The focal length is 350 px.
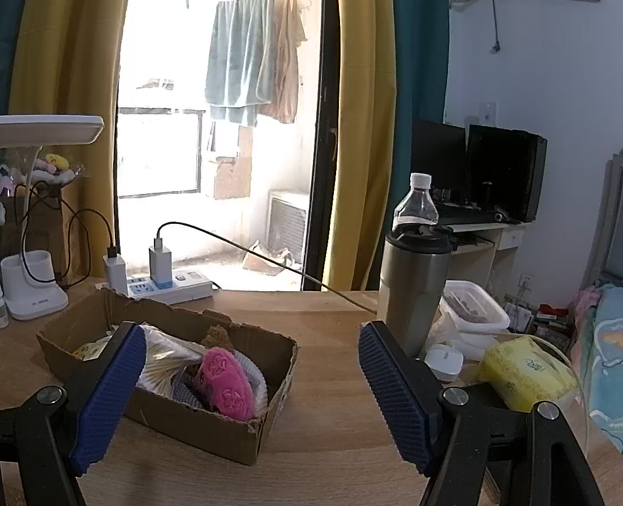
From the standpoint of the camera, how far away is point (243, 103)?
5.396 ft

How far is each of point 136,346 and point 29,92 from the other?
0.673 m

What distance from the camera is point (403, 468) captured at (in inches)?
10.82

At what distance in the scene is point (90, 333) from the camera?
1.197 feet

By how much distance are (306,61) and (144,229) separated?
1462 mm

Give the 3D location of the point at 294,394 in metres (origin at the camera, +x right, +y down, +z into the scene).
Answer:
(-0.015, 0.159, 0.368)

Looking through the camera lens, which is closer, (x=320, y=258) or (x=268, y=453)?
(x=268, y=453)

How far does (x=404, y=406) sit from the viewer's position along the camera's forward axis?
82 millimetres

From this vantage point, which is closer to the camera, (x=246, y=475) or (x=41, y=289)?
(x=246, y=475)

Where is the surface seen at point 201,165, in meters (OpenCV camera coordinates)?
(-0.722, -0.581, 2.188)

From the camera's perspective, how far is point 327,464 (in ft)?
0.915

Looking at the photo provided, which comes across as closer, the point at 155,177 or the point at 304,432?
the point at 304,432

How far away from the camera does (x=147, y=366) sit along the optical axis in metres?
0.279

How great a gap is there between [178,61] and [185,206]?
3.214 ft

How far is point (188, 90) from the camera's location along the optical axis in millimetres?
1761

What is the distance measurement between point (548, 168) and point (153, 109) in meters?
2.377

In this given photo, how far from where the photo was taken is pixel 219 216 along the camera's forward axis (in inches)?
93.38

